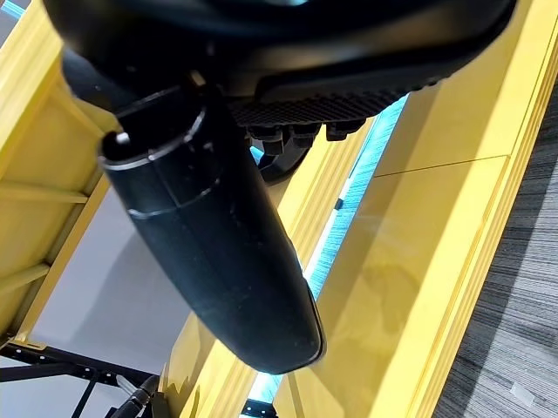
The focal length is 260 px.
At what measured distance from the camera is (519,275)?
0.576 m

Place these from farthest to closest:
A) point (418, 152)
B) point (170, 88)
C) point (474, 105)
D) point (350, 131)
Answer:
point (418, 152) > point (474, 105) > point (350, 131) > point (170, 88)

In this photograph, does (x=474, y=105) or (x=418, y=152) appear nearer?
(x=474, y=105)

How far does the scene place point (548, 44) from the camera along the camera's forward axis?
48.5 centimetres

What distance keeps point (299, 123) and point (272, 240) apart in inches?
1.40

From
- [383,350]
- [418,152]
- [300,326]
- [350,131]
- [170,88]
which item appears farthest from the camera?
[418,152]

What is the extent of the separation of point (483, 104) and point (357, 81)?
0.708 metres

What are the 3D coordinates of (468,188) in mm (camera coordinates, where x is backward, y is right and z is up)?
(-500, 359, 53)

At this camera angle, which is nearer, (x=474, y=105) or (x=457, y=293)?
(x=457, y=293)

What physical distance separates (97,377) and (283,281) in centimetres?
92.3

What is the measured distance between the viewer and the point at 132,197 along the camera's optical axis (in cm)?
5.3

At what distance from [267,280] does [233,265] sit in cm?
1.1

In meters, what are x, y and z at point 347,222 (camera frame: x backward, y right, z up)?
(-0.872, 0.228, -0.019)

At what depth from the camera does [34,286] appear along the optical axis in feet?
2.224

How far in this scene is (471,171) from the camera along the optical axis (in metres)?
0.516

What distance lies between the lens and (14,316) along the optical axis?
0.656m

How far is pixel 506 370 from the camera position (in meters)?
0.521

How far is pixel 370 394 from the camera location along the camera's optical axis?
1.584ft

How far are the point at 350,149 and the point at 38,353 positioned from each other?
2.873 ft

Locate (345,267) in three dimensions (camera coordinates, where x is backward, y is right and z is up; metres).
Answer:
(-0.756, 0.193, -0.147)

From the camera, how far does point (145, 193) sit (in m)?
0.052

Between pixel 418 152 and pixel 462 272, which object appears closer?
pixel 462 272

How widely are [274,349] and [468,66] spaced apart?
87.8 centimetres
